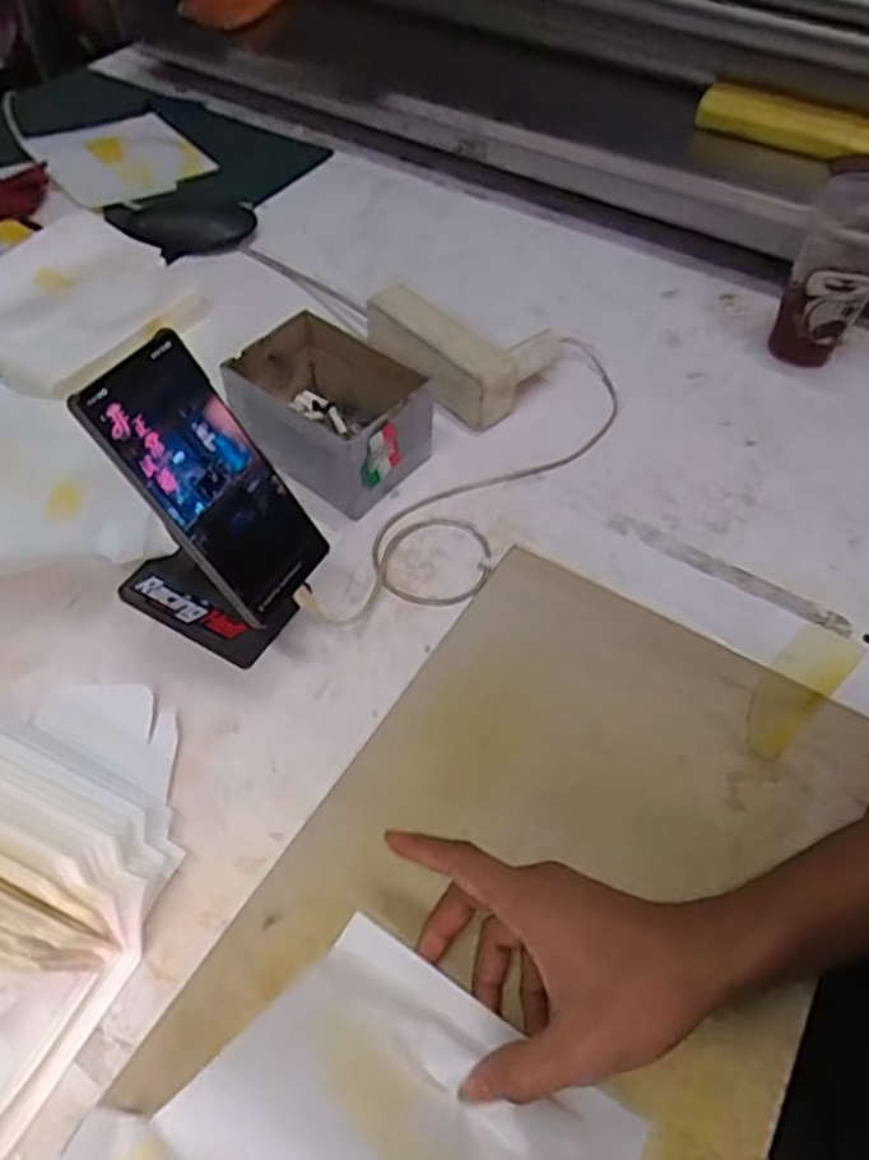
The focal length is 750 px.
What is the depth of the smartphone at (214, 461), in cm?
43.1
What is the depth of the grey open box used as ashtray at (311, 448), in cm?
60.0
